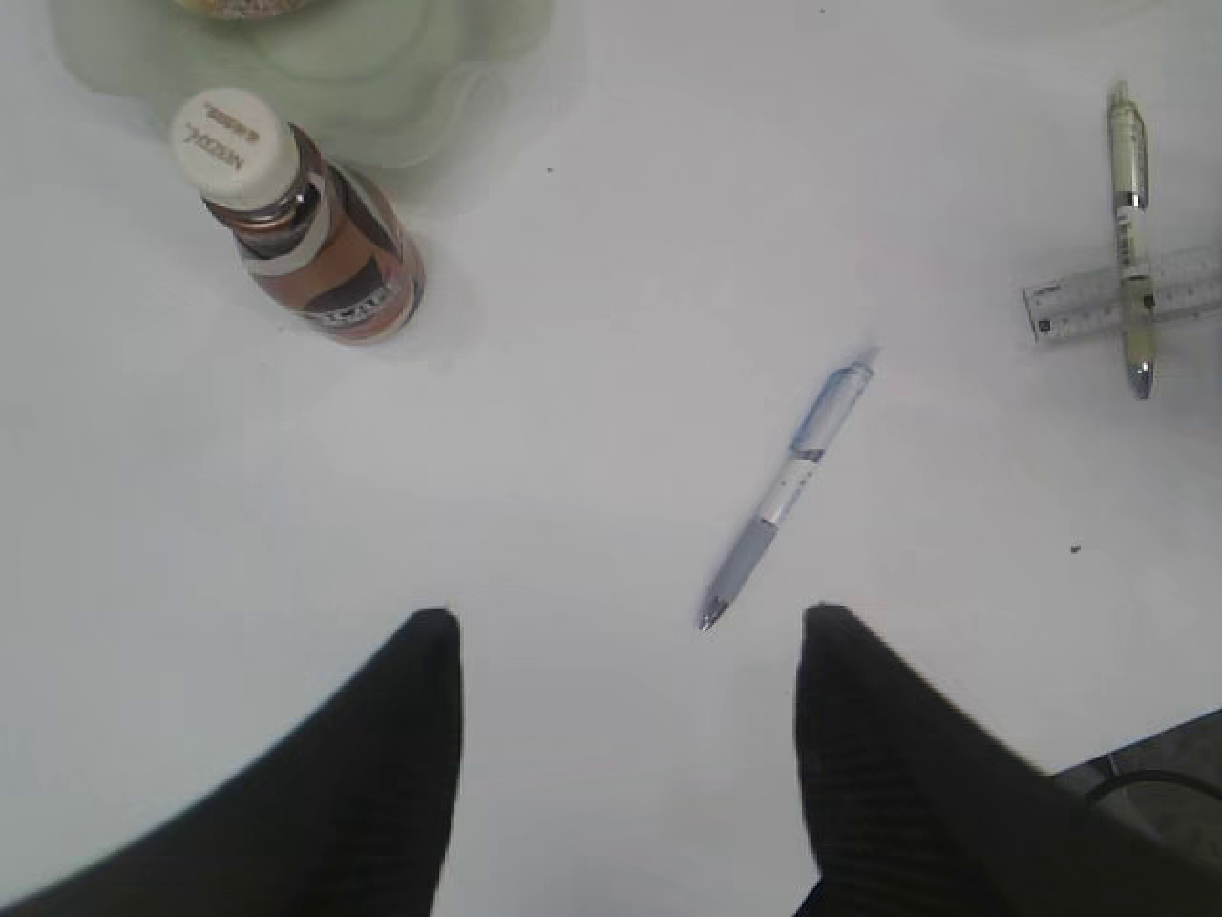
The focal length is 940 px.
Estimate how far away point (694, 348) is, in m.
0.429
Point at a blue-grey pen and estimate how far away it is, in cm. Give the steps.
Position in the image: (846, 383)
Endpoints: (699, 626), (860, 361)
Size in the image = √((860 - 699)² + (626 - 361)²) = 310 px
Actual size ≈ 13.8 cm
Distance = focal length × actual size / size in the image = 940 × 13.8 / 310 = 41.8 cm
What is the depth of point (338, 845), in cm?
7.2
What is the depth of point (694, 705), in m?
0.414
